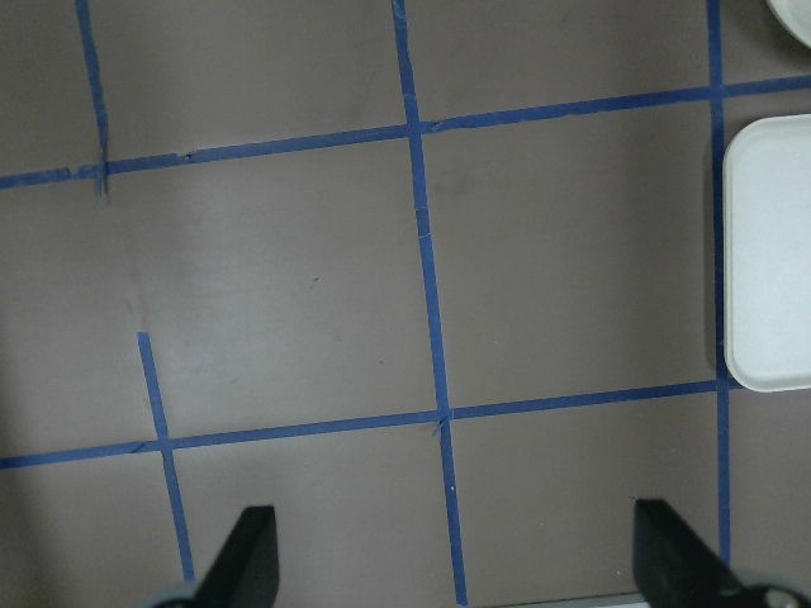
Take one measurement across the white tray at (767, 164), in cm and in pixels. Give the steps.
Real span ~ 22.5 cm
Edges: (767, 119), (767, 390)
Span in the image = 390 - 119 = 271 px
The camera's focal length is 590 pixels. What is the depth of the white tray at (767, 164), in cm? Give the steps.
Depth = focal length * real span / span in the image = 590 * 22.5 / 271 = 49.0 cm
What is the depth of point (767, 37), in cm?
45.5
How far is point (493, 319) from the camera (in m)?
0.497
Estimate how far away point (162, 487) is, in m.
0.527
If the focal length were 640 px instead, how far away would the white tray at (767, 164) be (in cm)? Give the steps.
Depth = focal length * real span / span in the image = 640 * 22.5 / 271 = 53.1 cm
